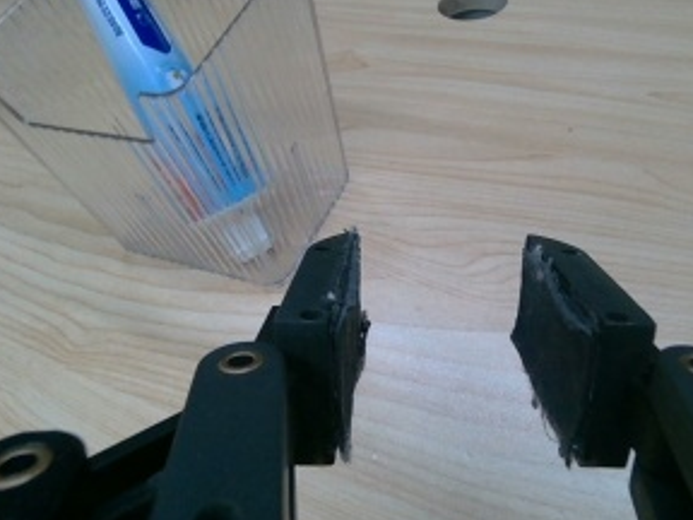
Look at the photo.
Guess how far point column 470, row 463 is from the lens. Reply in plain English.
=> Point column 470, row 463 is at a depth of 0.173 m.
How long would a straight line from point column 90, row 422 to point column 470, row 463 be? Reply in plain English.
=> From point column 90, row 422 to point column 470, row 463 it is 0.151 m.
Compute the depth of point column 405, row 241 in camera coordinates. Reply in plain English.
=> The scene depth at point column 405, row 241 is 0.241 m.
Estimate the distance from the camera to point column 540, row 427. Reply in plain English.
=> The picture puts point column 540, row 427 at a depth of 0.175 m.
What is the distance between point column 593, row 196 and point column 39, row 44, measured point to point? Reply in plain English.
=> A string stretched from point column 593, row 196 to point column 39, row 44 would measure 0.247 m.
